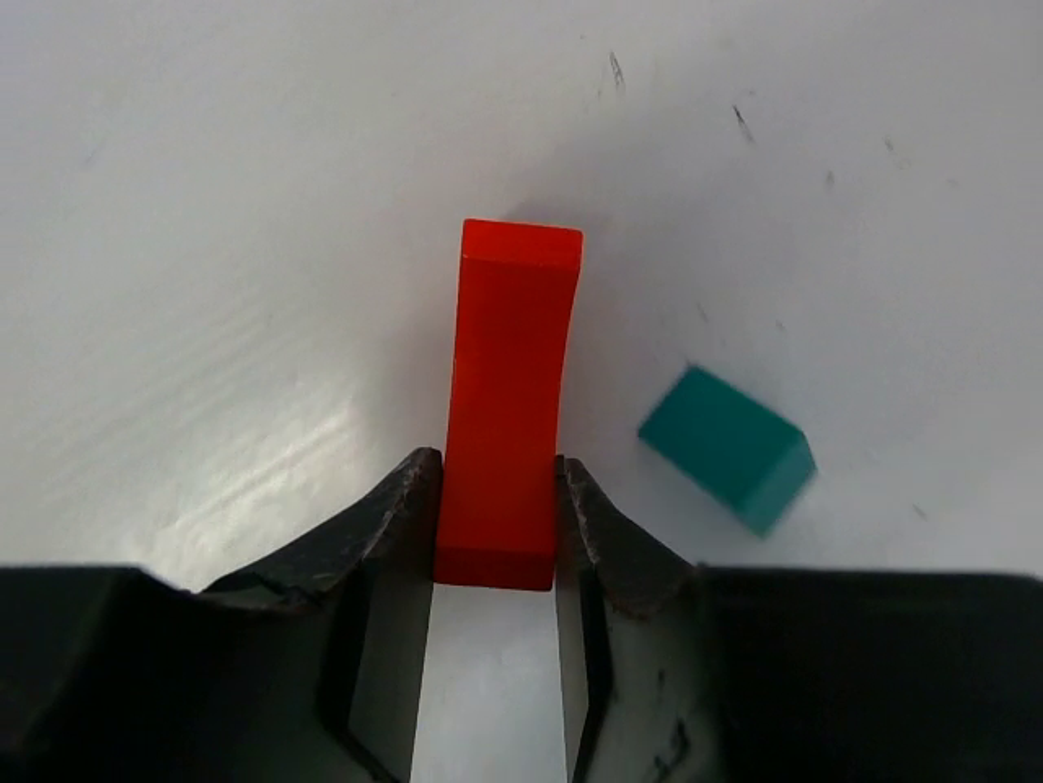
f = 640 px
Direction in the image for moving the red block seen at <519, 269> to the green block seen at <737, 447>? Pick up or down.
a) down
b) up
a)
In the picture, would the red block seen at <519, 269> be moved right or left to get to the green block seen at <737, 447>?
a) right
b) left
a)
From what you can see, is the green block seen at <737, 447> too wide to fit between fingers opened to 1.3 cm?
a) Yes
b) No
a)
